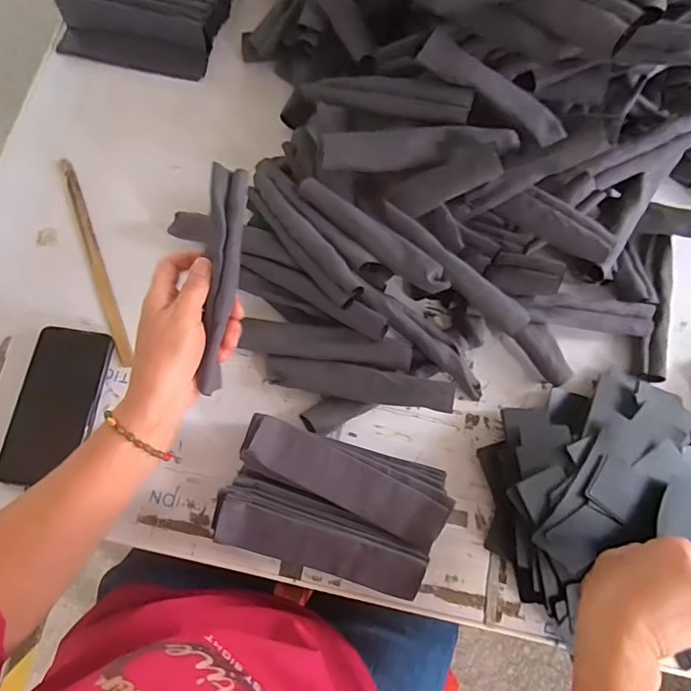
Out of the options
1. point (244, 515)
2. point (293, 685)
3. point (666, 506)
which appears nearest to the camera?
point (293, 685)

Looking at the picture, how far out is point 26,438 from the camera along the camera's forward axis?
1.535 feet

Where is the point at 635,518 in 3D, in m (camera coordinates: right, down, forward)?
(0.253, 0.156, 0.466)

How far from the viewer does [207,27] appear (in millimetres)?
634

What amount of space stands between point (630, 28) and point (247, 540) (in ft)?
1.67

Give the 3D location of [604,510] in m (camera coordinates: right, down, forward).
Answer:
(0.227, 0.149, 0.465)

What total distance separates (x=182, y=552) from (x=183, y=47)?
599 mm

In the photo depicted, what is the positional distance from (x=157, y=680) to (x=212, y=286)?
278 mm

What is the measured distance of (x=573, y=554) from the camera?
1.505 feet

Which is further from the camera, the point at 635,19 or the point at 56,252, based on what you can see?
the point at 56,252

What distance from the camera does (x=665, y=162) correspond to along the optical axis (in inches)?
22.73

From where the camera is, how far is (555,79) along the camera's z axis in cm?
54.8

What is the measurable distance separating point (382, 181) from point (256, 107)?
21.6 cm

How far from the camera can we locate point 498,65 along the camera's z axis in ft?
1.70

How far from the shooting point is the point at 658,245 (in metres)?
0.61

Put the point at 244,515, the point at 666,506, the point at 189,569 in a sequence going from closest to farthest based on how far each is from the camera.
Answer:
the point at 244,515 → the point at 666,506 → the point at 189,569

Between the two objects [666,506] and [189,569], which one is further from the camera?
[189,569]

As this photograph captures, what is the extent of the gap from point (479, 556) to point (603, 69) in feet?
1.57

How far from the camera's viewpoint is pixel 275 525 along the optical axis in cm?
43.0

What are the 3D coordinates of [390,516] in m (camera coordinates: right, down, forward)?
(0.038, 0.153, 0.439)

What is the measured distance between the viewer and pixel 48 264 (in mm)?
532

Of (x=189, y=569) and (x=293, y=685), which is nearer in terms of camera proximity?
(x=293, y=685)

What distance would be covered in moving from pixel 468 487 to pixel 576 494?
0.09m
